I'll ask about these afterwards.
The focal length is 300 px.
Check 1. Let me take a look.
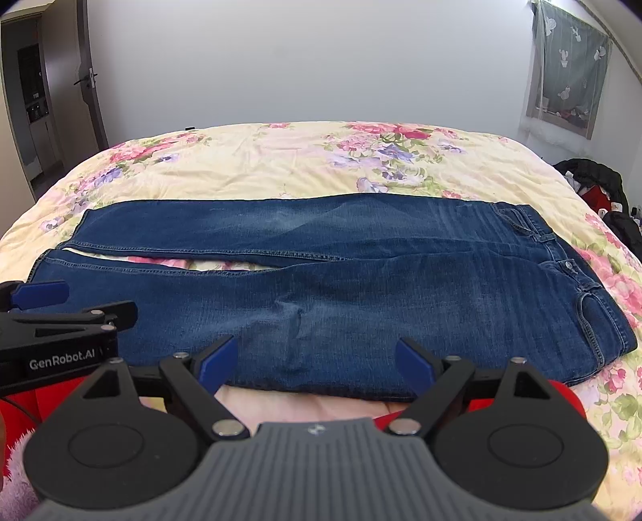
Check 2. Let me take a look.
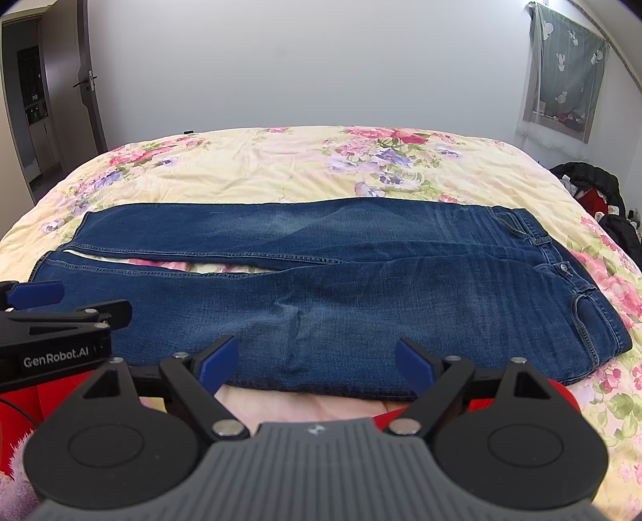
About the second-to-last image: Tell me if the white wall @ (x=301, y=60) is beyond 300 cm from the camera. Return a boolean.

false

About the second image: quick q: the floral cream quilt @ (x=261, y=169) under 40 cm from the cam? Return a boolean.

false

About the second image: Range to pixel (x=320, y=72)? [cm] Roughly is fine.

The depth is 167 cm.

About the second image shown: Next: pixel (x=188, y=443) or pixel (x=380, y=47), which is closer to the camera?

Pixel (x=188, y=443) is closer.

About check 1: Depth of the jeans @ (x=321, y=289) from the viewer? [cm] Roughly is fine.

37 cm, roughly.

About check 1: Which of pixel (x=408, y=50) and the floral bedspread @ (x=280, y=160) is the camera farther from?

Pixel (x=408, y=50), it's more distant.

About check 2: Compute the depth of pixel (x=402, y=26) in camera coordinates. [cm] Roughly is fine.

Depth: 140 cm.

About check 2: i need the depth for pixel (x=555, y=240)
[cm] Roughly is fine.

Around 46 cm.

